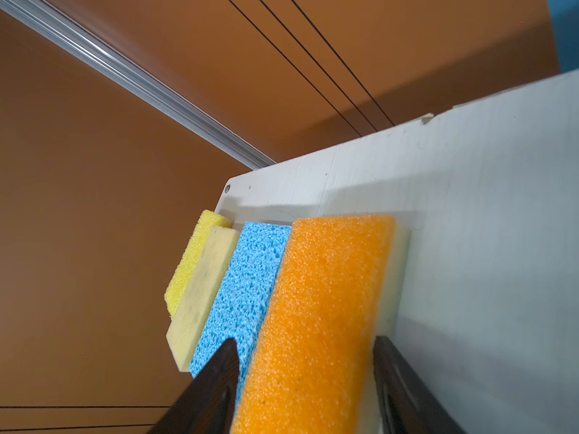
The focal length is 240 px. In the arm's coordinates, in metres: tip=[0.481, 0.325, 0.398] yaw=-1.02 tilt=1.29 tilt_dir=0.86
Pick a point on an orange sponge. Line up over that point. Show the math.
Orange sponge: at (309, 391)
Spot straight below the gripper: (328, 354)
Gap right in the picture ≈ -0.012 m
Gap up in the picture ≈ -0.012 m
Picture right, in the arm's axes = (cos(yaw), sin(yaw)) = (cos(-1.02), sin(-1.02)) = (0.523, -0.852)
Picture up, in the arm's axes = (-sin(yaw), cos(yaw)) = (0.852, 0.523)
Move = gap right · picture right + gap up · picture up = -0.012 · (0.523, -0.852) + (-0.012) · (0.852, 0.523) = (-0.017, 0.004) m
Target = tip + move = (0.481, 0.325) + (-0.017, 0.004) = (0.464, 0.329) m
Distance to move = √((-0.017)² + 0.004²) = 0.017 m
Already lined up (within 0.02 m)? 0.017 < 0.02, so yes
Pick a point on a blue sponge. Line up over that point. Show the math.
Blue sponge: at (239, 308)
Spot straight below the gripper: (328, 354)
Gap right in the picture ≈ -0.086 m
Gap up in the picture ≈ 0.040 m
Picture right, in the arm's axes = (cos(yaw), sin(yaw)) = (cos(-1.02), sin(-1.02)) = (0.523, -0.852)
Picture up, in the arm's axes = (-sin(yaw), cos(yaw)) = (0.852, 0.523)
Move = gap right · picture right + gap up · picture up = -0.086 · (0.523, -0.852) + 0.040 · (0.852, 0.523) = (-0.011, 0.094) m
Target = tip + move = (0.481, 0.325) + (-0.011, 0.094) = (0.470, 0.419) m
Distance to move = √((-0.011)² + 0.094²) = 0.095 m
Already lined up (within 0.02 m)? 0.095 ≥ 0.02, so no
